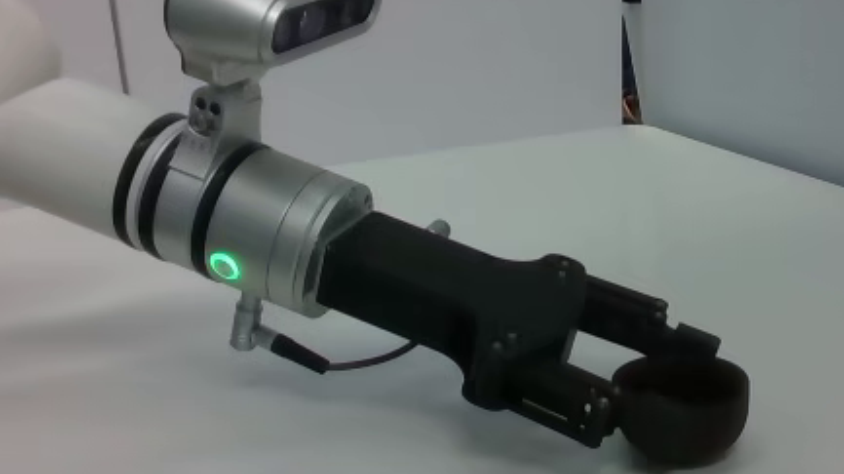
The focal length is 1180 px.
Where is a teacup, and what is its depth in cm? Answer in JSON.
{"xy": [683, 414], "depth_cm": 43.4}
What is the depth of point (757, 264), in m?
0.662
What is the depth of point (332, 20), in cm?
45.1
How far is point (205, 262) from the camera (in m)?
0.461
